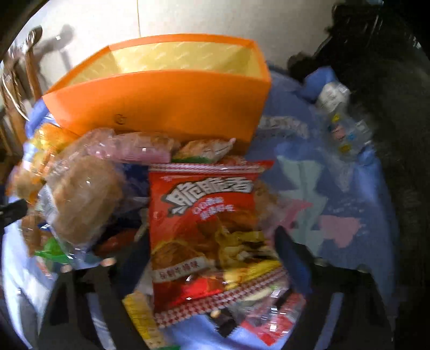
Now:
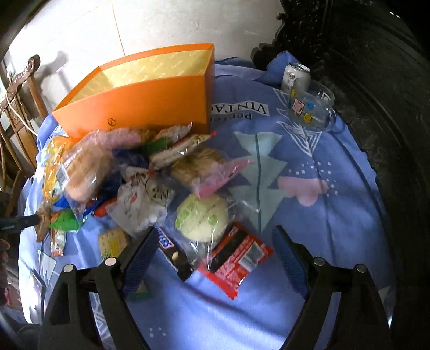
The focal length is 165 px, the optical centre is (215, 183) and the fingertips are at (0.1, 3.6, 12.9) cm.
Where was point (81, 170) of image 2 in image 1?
[75, 199]
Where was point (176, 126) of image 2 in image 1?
[213, 141]
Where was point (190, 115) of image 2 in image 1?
[231, 129]
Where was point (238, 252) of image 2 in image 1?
[286, 308]
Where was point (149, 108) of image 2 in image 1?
[172, 108]
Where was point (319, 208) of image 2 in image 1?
[352, 250]
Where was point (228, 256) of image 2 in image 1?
[277, 313]
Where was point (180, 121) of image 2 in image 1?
[216, 133]
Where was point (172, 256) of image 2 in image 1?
[212, 314]
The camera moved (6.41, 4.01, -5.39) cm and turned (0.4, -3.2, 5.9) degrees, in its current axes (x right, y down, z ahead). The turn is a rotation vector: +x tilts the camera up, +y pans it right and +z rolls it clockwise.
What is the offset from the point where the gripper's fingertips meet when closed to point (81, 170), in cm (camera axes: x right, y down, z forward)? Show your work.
Same point in image 1: (75, 199)
Lens distortion: too large to triangulate
Depth ≈ 14.6 cm
Right of the camera ≈ -16.0 cm
Down from the camera ≈ -1.5 cm
From the fingertips = (right, down, depth) - fingertips = (-16.0, -1.5, 14.6) - (0.1, 3.6, 12.9) = (-16.1, -5.1, 1.7) cm
Between the fingers? no
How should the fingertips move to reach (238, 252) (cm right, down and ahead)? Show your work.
Same point in image 1: (286, 308)
Lens distortion: too large to triangulate
Depth ≈ 16.4 cm
Right of the camera ≈ 2.4 cm
Down from the camera ≈ 7.4 cm
From the fingertips = (right, down, depth) - fingertips = (2.4, 7.4, 16.4) - (0.1, 3.6, 12.9) = (2.3, 3.8, 3.5) cm
Between the fingers? no
